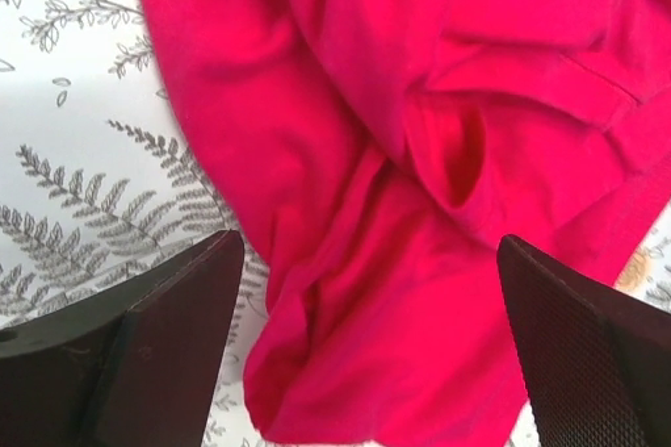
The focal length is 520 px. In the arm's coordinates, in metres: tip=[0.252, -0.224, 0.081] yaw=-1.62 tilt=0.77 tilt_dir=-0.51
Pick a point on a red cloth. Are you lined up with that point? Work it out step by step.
Red cloth: pixel (423, 61)
Going straight down, the gripper lands at: (315, 207)
Error right in the image ≈ 0.021 m
Error up in the image ≈ 0.053 m
Image right, in the arm's axes = (cos(yaw), sin(yaw)) = (cos(-1.62), sin(-1.62)) = (-0.049, -0.999)
Image up, in the arm's axes = (-sin(yaw), cos(yaw)) = (0.999, -0.049)
Move = error right × image right + error up × image up = 0.021 × (-0.049, -0.999) + 0.053 × (0.999, -0.049) = (0.052, -0.024) m
New position = tip + move = (0.252, -0.224) + (0.052, -0.024) = (0.304, -0.248) m
Distance to move = √(0.052² + (-0.024)²) = 0.057 m
Lined up (within 0.02 m)? 0.057 ≥ 0.02, so no
